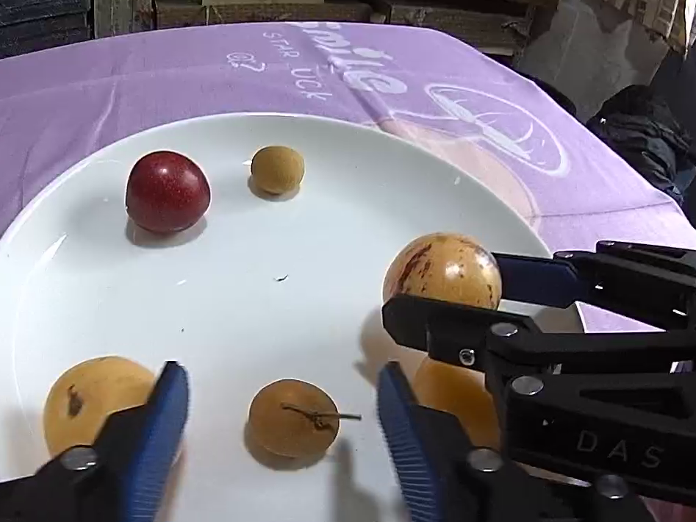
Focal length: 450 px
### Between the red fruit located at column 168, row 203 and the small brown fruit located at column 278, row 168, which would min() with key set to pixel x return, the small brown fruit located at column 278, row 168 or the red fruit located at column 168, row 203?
the red fruit

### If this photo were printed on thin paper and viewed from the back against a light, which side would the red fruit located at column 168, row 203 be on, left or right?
right

